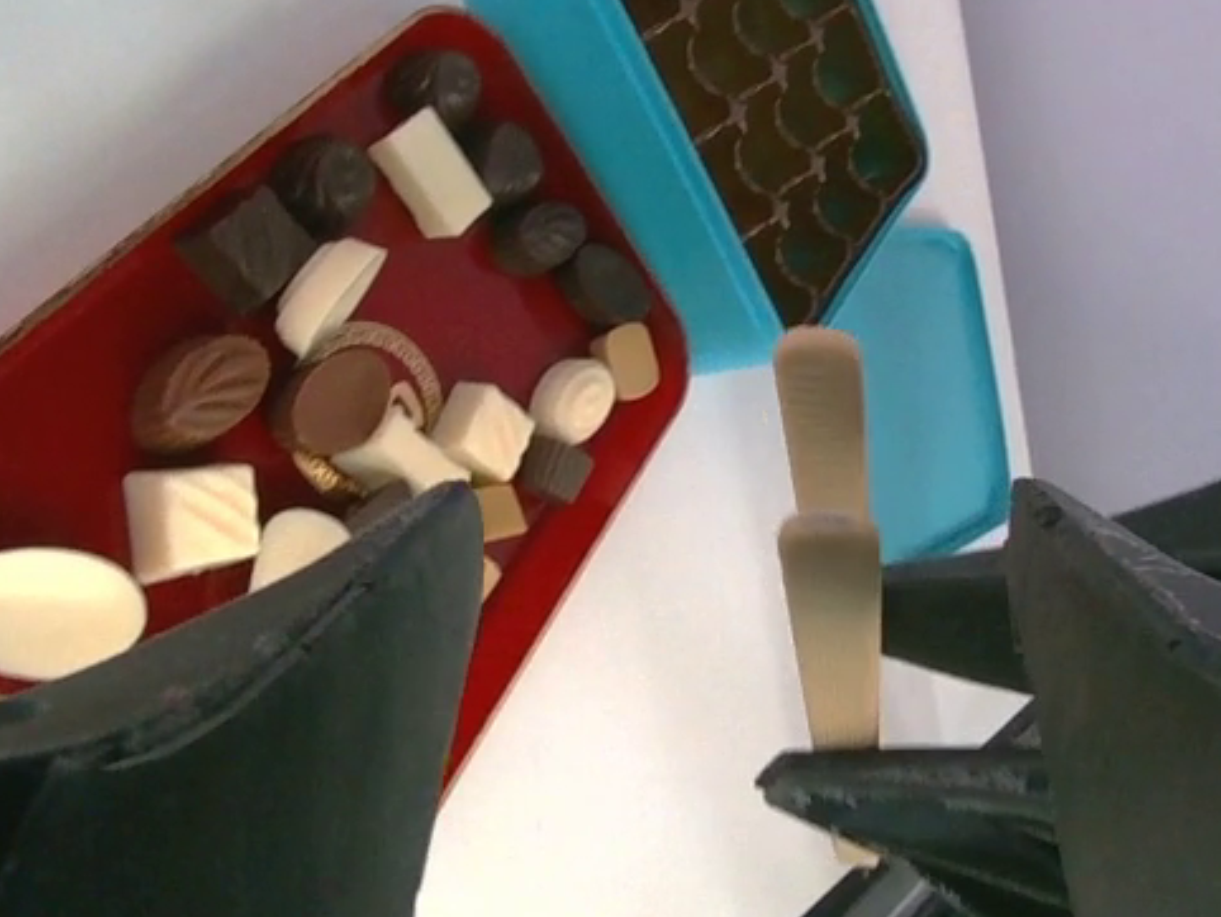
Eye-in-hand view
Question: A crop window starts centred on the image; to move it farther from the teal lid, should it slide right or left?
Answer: left

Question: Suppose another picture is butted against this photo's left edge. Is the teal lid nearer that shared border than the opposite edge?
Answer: no

